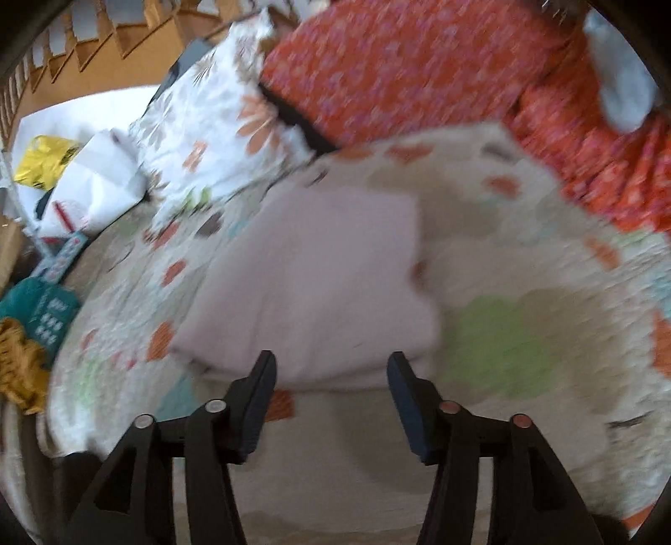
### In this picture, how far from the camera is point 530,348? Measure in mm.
146 millimetres

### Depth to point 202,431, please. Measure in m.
0.060 metres

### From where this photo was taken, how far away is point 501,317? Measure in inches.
6.8 inches

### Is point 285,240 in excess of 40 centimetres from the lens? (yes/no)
no

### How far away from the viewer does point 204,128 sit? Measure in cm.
43.6 centimetres

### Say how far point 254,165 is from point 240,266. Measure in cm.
35.1 centimetres

